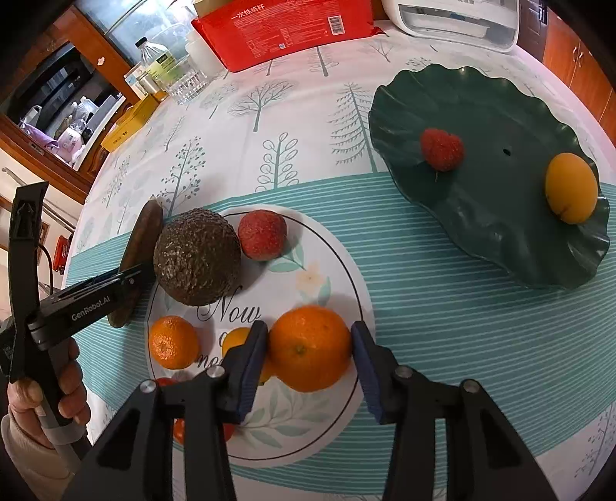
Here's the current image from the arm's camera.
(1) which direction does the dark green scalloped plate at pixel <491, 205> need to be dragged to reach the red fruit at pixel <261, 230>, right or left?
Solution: left
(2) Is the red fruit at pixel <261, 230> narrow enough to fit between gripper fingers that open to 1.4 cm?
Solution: no
